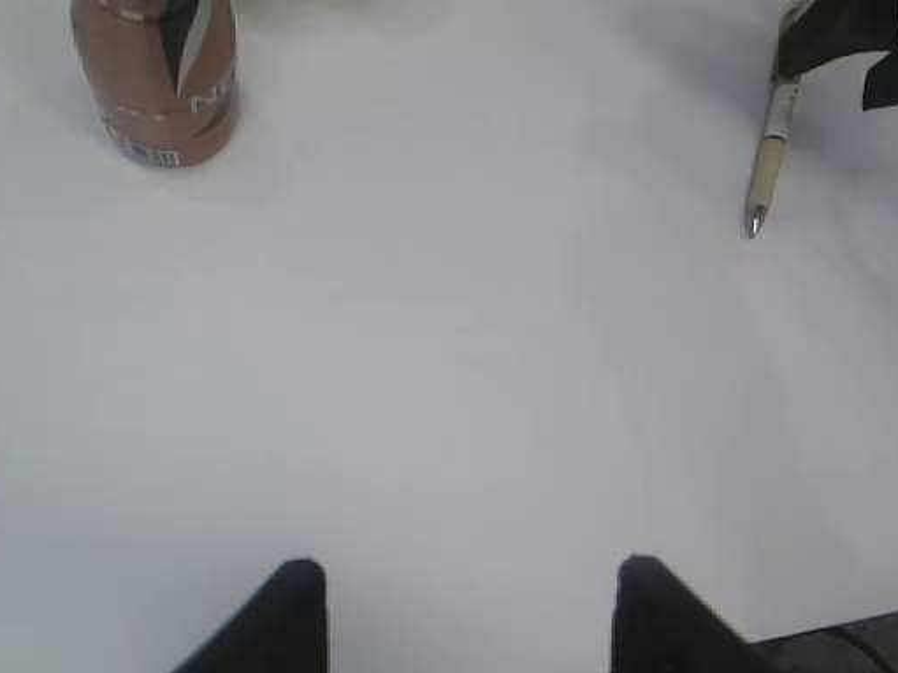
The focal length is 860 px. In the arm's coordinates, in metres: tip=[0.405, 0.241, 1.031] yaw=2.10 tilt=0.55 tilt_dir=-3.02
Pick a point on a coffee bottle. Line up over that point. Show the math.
Coffee bottle: at (157, 57)
Where the gripper would land: (321, 542)
Offset right in the picture ~ -0.066 m
Offset up in the picture ~ 0.166 m
Picture right, in the arm's axes = (cos(yaw), sin(yaw)) = (cos(2.10), sin(2.10)) = (-0.505, 0.863)
Picture up, in the arm's axes = (-sin(yaw), cos(yaw)) = (-0.863, -0.505)
Move = offset right * picture right + offset up * picture up = -0.066 * (-0.505, 0.863) + 0.166 * (-0.863, -0.505) = (-0.110, -0.141) m
Target = tip + move = (0.405, 0.241) + (-0.110, -0.141) = (0.295, 0.100) m
Distance to move = sqrt((-0.110)**2 + (-0.141)**2) = 0.179 m
Lined up before moving (within 0.02 m)? 0.179 >= 0.02, so no
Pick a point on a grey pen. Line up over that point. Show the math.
Grey pen: at (784, 88)
Where the gripper would land: (321, 542)
Offset right in the picture ~ 0.238 m
Offset up in the picture ~ 0.236 m
Picture right, in the arm's axes = (cos(yaw), sin(yaw)) = (cos(2.10), sin(2.10)) = (-0.505, 0.863)
Picture up, in the arm's axes = (-sin(yaw), cos(yaw)) = (-0.863, -0.505)
Move = offset right * picture right + offset up * picture up = 0.238 * (-0.505, 0.863) + 0.236 * (-0.863, -0.505) = (-0.324, 0.086) m
Target = tip + move = (0.405, 0.241) + (-0.324, 0.086) = (0.081, 0.327) m
Distance to move = sqrt((-0.324)**2 + 0.086**2) = 0.335 m
Lined up before moving (within 0.02 m)? 0.335 >= 0.02, so no
